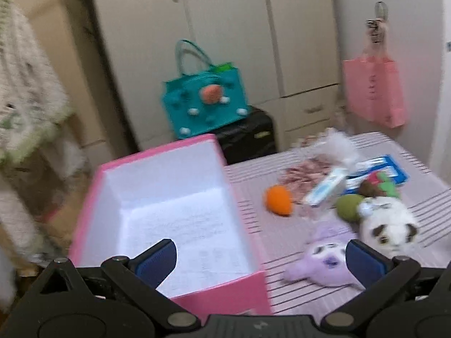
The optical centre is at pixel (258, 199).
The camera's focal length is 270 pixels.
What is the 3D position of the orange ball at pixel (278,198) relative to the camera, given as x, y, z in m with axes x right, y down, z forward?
(0.030, 0.029, 0.404)
